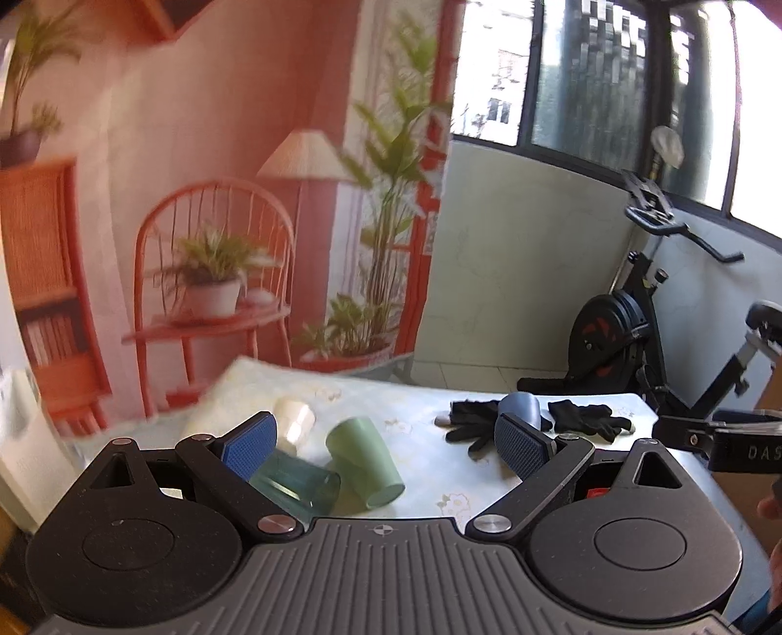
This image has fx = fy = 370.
A string stretched from the exercise bike seen at (615, 349) to the green cup seen at (359, 453) would measure 1.172 m.
The estimated depth of the green cup seen at (359, 453) from the camera is 0.400 m.
Edge to edge, the green cup seen at (359, 453) spans 0.065 m.
